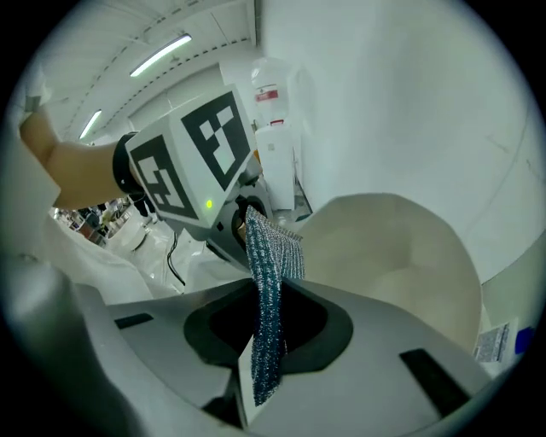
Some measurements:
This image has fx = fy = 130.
Seen from the camera, the scrubber at (x=270, y=290) lies at a depth of 9 cm.
Of the spot at (x=223, y=247) and the spot at (x=364, y=176), the one in front from the camera's view is the spot at (x=223, y=247).
Between the spot at (x=239, y=101) and the spot at (x=355, y=169), the object deeper in the scene is the spot at (x=355, y=169).
The distance between the lens and the spot at (x=265, y=241) is 11 cm.
